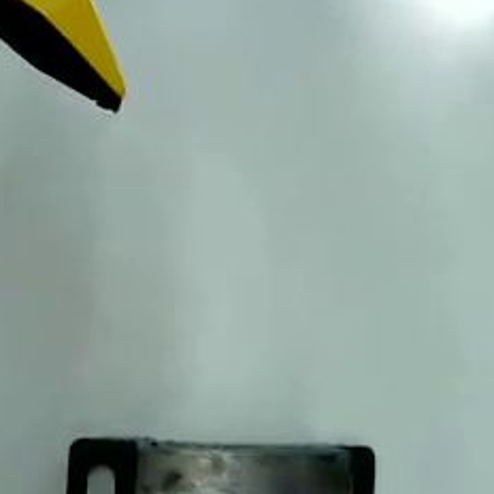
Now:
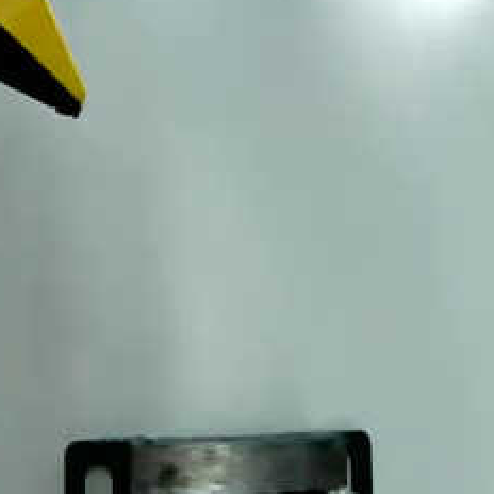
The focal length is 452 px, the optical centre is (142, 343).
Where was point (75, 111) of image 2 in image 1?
[115, 106]
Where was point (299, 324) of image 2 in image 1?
[311, 336]
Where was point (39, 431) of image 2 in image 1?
[44, 427]
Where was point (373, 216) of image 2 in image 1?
[392, 232]
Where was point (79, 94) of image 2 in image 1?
[120, 90]
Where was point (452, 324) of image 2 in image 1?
[463, 346]
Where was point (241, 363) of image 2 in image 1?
[252, 370]
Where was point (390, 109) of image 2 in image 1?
[416, 125]
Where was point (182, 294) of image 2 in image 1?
[197, 298]
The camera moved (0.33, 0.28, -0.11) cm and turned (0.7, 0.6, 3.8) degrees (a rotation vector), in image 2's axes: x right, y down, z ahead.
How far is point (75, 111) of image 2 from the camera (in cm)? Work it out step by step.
In image 1: (115, 106)
Lens distortion: too large to triangulate
Depth by eye ≈ 10.6 cm
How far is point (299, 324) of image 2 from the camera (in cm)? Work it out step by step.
In image 1: (311, 336)
Lens distortion: too large to triangulate
Depth by eye ≈ 20.7 cm
